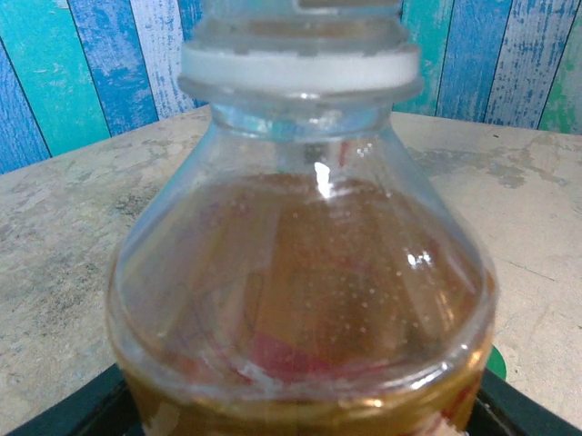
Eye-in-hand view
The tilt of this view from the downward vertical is 58 deg.
